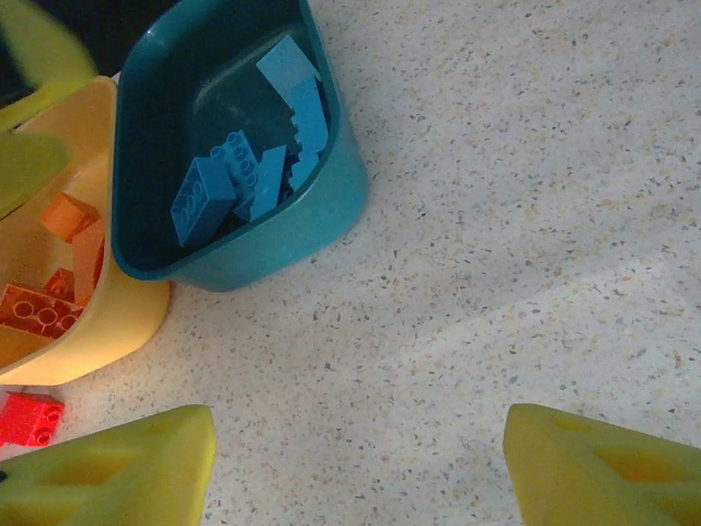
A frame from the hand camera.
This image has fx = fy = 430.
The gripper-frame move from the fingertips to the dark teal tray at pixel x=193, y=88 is 15 cm to the left, 5 cm up and 34 cm forward.
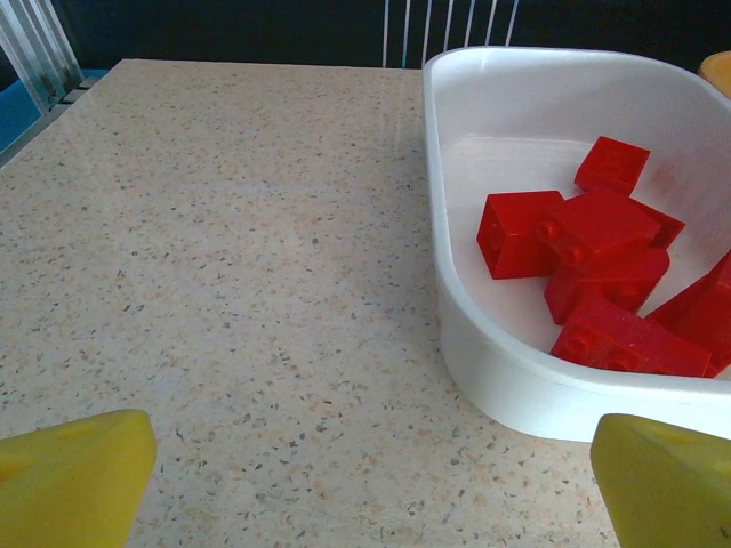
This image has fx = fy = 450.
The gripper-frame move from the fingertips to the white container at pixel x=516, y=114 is 10 cm to the right, 3 cm up and 25 cm forward.
